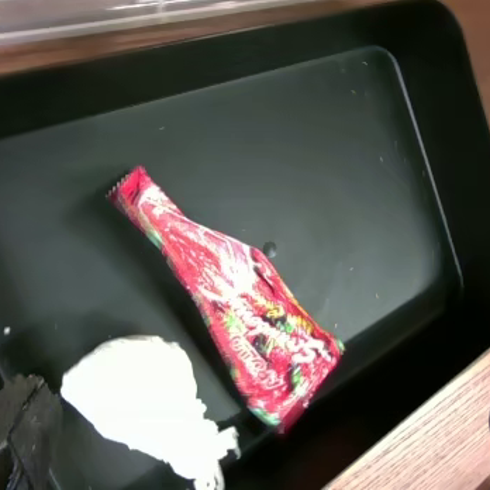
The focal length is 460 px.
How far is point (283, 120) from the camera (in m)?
0.235
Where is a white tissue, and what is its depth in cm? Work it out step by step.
Pixel: (128, 386)
Endpoints: (134, 448), (186, 355)
Apparent span = √((186 − 134)² + (448 − 355)²) = 107 px
Real span ≈ 4.0 cm
Depth = focal length × real span / apparent span = 460 × 4.0 / 107 = 17.2 cm
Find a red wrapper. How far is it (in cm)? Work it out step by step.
Pixel: (279, 351)
Endpoints: (124, 177), (311, 395)
Apparent span = √((311 − 124)² + (395 − 177)²) = 287 px
Real span ≈ 12.8 cm
Depth = focal length × real span / apparent span = 460 × 12.8 / 287 = 20.5 cm
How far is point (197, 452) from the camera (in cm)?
18.7
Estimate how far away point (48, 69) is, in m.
0.147
